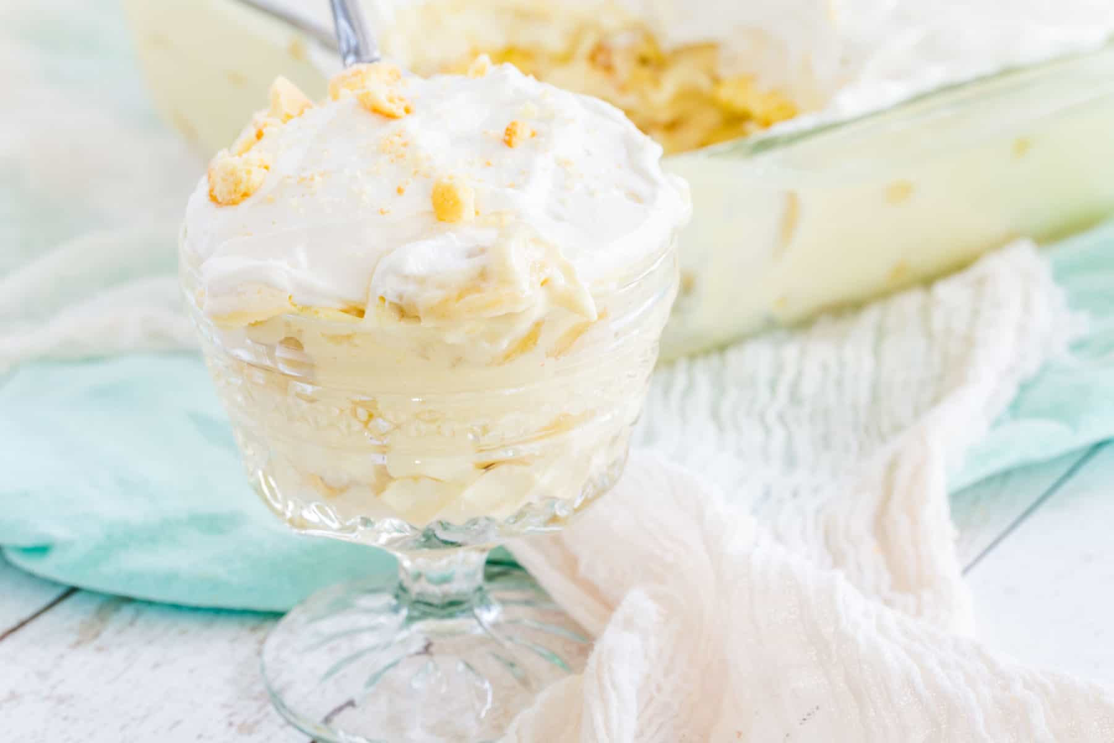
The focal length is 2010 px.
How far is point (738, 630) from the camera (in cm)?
37.6
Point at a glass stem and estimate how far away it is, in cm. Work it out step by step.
Pixel: (441, 578)
Endpoints: (399, 582), (483, 573)
Span in the image = √((483 - 399)² + (582 - 573)²) = 84 px
Actual span ≈ 1.7 cm
Distance = focal length · actual span / span in the image = 2010 · 1.7 / 84 = 40.7 cm
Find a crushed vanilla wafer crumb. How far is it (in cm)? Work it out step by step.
Pixel: (372, 88)
Endpoints: (333, 77), (412, 107)
Span in the image = √((412 - 333)² + (107 - 77)²) = 85 px
Actual span ≈ 1.6 cm
Distance = focal length · actual span / span in the image = 2010 · 1.6 / 85 = 37.8 cm
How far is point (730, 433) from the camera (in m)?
0.474
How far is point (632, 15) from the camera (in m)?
0.536
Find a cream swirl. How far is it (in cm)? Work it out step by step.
Pixel: (392, 226)
Endpoints: (183, 239), (682, 182)
Span in the image = √((682 - 183)² + (239 - 182)²) = 502 px
Actual span ≈ 8.6 cm
Distance = focal length · actual span / span in the image = 2010 · 8.6 / 502 = 34.4 cm
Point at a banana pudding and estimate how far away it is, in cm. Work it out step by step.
Pixel: (434, 299)
Endpoints: (229, 415), (666, 174)
Span in the image = √((666 - 229)² + (415 - 174)²) = 499 px
Actual span ≈ 8.6 cm
Distance = focal length · actual span / span in the image = 2010 · 8.6 / 499 = 34.6 cm
